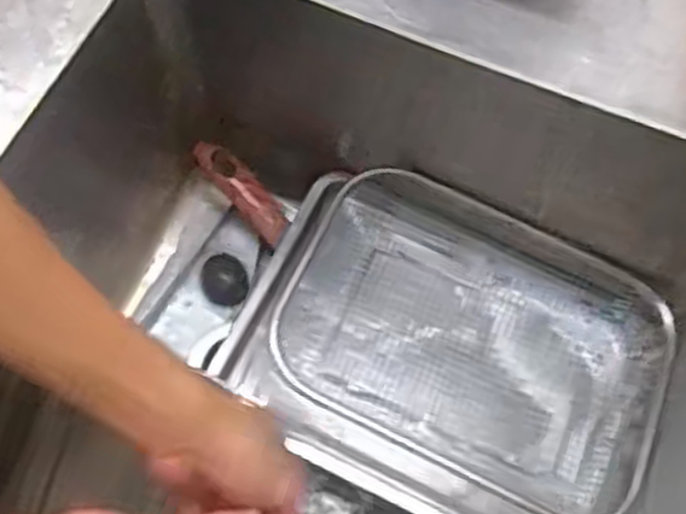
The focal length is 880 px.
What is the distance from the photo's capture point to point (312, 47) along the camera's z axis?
642 mm

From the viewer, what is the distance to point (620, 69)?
56.8 centimetres

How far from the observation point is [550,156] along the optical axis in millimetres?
632

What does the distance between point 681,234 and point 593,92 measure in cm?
15.7

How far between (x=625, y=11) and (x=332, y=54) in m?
0.21

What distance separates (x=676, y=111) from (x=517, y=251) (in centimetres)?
23.8

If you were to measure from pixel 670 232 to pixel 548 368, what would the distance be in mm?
159

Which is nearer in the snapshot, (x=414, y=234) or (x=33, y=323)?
(x=33, y=323)

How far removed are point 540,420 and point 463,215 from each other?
18.0 cm

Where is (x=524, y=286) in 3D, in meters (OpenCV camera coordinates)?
(0.157, 0.025, 0.768)

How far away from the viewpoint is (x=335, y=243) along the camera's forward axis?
0.77m

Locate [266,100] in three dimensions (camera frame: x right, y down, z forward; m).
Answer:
(-0.065, -0.132, 0.736)

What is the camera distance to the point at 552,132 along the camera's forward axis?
0.60 metres

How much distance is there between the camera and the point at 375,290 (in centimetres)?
76.3

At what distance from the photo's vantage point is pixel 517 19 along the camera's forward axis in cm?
58.9

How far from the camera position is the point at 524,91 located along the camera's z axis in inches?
22.62

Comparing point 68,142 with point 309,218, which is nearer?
point 309,218

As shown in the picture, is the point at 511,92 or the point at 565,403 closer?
the point at 511,92

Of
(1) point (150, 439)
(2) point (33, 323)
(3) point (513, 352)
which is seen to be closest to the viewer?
(2) point (33, 323)

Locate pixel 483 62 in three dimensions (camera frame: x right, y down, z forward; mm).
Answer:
(92, -128, 571)

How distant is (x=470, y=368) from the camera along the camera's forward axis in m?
0.74

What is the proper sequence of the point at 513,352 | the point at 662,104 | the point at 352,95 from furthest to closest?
the point at 513,352, the point at 352,95, the point at 662,104

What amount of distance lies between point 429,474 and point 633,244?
238mm
